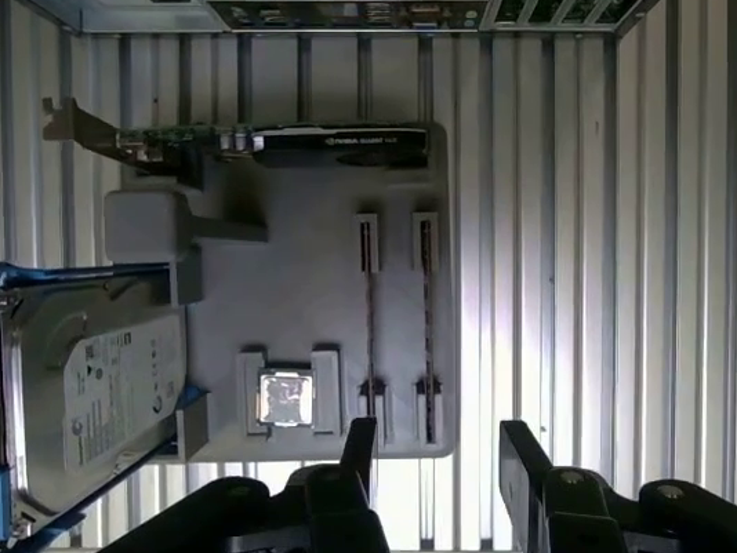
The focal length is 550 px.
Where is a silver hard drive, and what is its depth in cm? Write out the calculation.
Pixel: (76, 363)
Edge pixels: (67, 283), (88, 496)
Size in the image = sqrt((88 - 67)**2 + (496 - 283)**2) = 214 px
True size ~ 9.8 cm
Depth = focal length * true size / size in the image = 550 * 9.8 / 214 = 25.2 cm
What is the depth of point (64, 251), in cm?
35.9
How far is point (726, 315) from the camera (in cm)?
35.5
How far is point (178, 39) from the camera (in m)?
0.352
